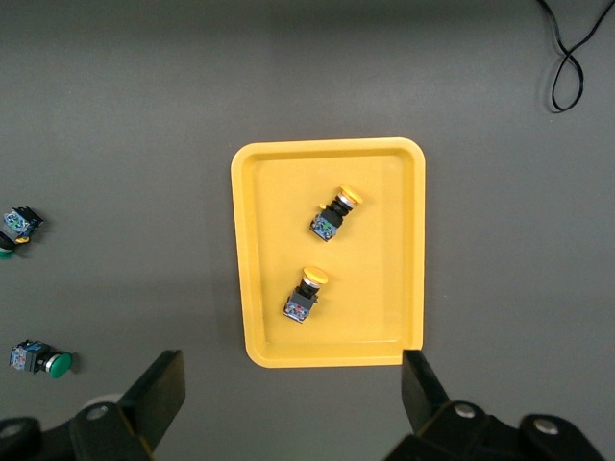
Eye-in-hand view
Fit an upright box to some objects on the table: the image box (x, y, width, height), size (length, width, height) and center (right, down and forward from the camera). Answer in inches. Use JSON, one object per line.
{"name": "yellow tray", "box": [232, 138, 193, 230], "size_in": [13.1, 10.4, 1.1], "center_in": [1.3, 1.6, 21.5]}

